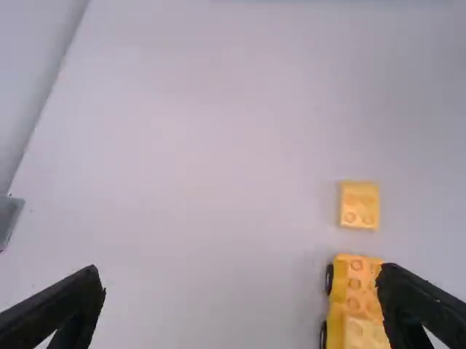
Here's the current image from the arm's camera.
[request] Is less or more of the yellow studded block seen at (360,211) found on the photo's right half than on its left half?
[reply] more
[request] If the photo were mistakenly rotated 180 degrees and then flipped left-to-right, which side of centre would the partly built yellow toy car be on, right or left?
[reply] right
[request] If you push the yellow studded block seen at (360,211) sideways from its right side, as seen from the camera, does it move toward the gripper or away from the gripper?
[reply] toward the gripper
[request] Which direction, left or right, would a camera pan that heads toward the partly built yellow toy car?
[reply] right
